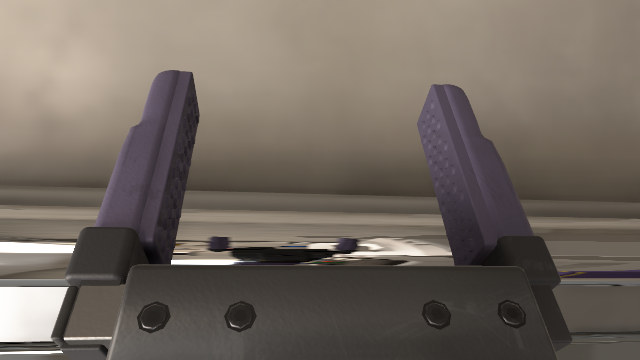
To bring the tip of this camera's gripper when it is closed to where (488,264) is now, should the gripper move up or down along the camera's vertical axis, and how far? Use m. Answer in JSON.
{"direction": "down", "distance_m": 0.044}

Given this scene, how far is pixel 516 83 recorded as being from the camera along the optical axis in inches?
11.82

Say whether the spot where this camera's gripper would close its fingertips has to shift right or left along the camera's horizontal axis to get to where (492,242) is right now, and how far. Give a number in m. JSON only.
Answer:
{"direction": "right", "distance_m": 0.040}

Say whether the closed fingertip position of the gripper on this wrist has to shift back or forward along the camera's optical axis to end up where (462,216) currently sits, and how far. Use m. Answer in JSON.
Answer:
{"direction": "back", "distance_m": 0.027}

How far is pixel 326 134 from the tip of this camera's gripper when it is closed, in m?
0.16

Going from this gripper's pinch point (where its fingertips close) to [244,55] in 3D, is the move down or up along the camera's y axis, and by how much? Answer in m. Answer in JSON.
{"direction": "up", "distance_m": 0.057}

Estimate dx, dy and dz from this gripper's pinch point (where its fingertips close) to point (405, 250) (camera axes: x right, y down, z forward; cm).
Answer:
(4.1, 5.7, 6.3)

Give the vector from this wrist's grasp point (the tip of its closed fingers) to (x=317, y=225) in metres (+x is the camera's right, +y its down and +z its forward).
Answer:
(0.001, 0.045, 0.063)

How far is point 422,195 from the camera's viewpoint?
0.30 metres

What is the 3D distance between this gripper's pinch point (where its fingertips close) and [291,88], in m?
0.16

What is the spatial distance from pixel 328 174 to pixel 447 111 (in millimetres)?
177

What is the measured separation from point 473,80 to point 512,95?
0.03 m

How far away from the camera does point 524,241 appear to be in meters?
0.09

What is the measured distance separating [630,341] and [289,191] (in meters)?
0.23

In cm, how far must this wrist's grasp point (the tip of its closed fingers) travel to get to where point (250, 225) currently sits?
7.9

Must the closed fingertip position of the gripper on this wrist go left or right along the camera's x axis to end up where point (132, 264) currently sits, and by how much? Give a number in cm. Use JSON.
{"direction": "left", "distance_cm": 3.4}

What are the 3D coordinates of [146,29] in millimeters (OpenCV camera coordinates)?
(-110, -95, 266)

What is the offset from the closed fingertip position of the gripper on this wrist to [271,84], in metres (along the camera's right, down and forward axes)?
(-0.030, -0.039, 0.151)

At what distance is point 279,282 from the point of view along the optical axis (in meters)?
0.07

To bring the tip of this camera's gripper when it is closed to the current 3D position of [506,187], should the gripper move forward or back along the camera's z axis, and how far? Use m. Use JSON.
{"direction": "back", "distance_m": 0.027}
